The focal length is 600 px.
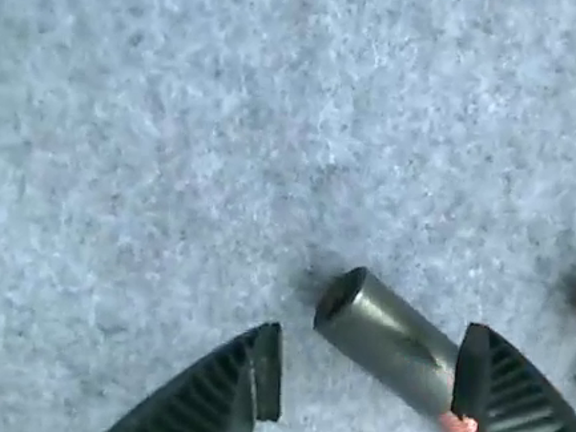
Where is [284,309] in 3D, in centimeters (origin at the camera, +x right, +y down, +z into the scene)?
(-0.1, 2.3, 14.8)

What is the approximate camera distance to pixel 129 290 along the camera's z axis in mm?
142

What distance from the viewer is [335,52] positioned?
138mm

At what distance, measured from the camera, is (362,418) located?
156 mm

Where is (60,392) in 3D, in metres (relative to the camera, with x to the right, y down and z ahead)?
(-0.052, 0.040, 0.145)

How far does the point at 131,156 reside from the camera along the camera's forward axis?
0.137m

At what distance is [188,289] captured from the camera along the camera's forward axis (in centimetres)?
14.4

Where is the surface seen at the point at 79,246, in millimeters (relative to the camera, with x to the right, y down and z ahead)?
(-46, 7, 139)

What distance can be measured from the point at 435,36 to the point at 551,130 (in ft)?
0.129

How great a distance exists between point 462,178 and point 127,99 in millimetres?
82

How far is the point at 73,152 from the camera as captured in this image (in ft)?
0.443

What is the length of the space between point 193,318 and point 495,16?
10.2 cm

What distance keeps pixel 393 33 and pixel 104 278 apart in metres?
0.087

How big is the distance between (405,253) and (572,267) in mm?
48

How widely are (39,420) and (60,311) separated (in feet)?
0.086

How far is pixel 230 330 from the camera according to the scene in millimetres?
147

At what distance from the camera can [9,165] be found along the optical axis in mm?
134

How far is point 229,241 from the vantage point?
143mm
